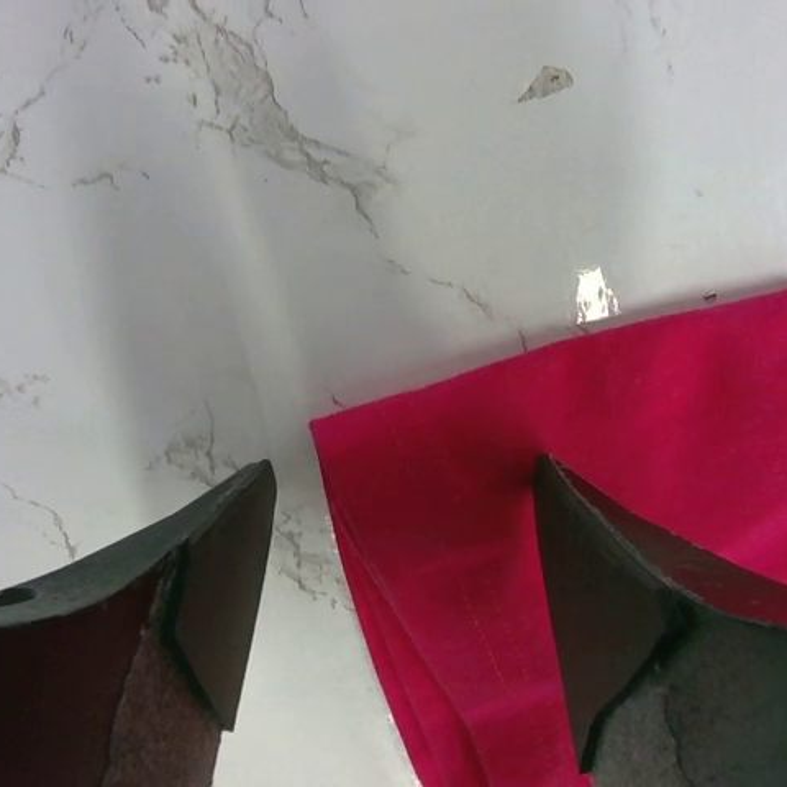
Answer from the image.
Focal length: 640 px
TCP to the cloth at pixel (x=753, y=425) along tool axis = 1.0 centimeters
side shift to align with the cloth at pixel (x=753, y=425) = right by 8.4 centimeters
